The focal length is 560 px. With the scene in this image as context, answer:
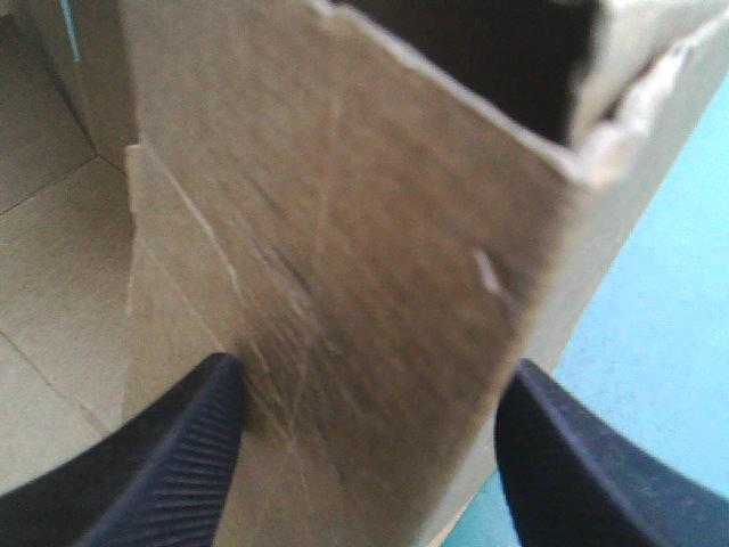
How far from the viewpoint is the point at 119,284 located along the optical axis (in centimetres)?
29.2

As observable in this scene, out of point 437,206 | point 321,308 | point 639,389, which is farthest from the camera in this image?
point 639,389

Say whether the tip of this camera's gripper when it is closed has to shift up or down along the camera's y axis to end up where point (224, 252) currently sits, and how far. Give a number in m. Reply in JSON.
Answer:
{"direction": "up", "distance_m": 0.031}

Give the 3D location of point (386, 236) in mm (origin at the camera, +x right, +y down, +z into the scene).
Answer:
(3, -2, 84)

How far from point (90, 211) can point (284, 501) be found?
0.239 meters

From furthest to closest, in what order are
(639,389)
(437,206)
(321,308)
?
(639,389) → (321,308) → (437,206)

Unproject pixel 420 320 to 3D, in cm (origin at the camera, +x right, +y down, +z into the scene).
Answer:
(0.9, 1.1, 8.5)

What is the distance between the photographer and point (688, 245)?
10.82 inches

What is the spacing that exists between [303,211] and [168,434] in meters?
0.040

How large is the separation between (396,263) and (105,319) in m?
0.239

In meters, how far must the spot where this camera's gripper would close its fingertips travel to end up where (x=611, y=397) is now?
0.158

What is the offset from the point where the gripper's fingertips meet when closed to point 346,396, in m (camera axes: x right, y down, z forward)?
(-0.004, -0.005, -0.019)

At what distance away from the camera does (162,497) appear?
78 millimetres

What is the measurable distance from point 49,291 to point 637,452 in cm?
28.5

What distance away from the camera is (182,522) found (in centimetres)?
8.7

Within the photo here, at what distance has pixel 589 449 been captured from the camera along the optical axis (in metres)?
0.083

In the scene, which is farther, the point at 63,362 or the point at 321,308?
the point at 63,362

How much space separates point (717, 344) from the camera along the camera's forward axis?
248mm

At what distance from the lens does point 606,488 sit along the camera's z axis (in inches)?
2.87

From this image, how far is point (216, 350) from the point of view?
13.1cm

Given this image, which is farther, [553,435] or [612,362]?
[612,362]

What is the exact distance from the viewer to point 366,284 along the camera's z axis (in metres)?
0.090

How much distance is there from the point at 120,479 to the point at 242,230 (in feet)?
0.162

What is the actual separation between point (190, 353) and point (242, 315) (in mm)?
33

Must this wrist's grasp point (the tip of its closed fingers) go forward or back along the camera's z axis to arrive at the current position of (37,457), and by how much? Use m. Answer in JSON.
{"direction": "forward", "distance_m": 0.121}

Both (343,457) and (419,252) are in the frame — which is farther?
(343,457)

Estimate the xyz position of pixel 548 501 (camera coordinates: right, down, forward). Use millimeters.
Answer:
(30, 41, 92)
